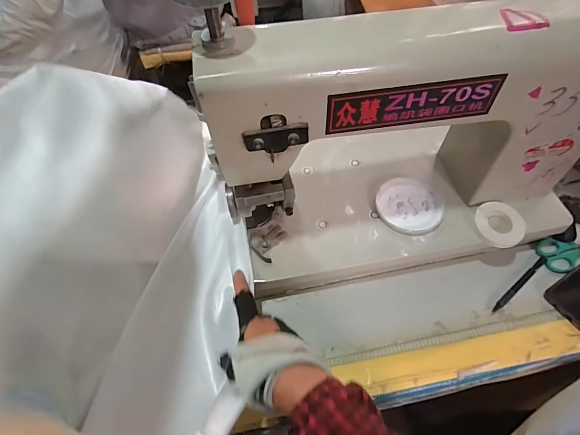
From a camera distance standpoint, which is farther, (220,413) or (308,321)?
(308,321)

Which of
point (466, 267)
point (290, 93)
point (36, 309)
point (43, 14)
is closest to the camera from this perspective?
point (290, 93)

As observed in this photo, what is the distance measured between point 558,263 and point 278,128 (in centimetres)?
45.0

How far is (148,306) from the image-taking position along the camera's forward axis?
0.431 m

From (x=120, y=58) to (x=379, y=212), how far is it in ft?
4.216

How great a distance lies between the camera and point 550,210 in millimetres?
482

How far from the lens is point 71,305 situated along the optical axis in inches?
16.77

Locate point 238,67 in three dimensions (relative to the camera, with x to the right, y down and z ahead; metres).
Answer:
(-0.040, -0.120, 0.275)

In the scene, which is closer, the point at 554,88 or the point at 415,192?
the point at 554,88

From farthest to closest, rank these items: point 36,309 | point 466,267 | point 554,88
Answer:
1. point 466,267
2. point 36,309
3. point 554,88

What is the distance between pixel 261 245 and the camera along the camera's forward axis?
0.457 metres

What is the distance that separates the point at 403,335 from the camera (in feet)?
1.441

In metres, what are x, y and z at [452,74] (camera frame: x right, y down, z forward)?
(0.143, -0.125, 0.297)

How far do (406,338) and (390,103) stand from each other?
0.293 meters

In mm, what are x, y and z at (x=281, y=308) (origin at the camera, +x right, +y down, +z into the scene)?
(-11, 124, 466)

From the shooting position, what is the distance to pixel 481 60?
0.294 meters

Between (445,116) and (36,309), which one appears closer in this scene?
(445,116)

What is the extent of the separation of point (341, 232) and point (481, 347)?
0.736 ft

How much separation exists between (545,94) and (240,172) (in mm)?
311

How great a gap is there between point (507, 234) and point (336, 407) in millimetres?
322

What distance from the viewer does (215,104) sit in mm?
285

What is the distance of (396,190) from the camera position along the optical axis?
0.498m

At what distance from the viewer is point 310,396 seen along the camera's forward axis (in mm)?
288
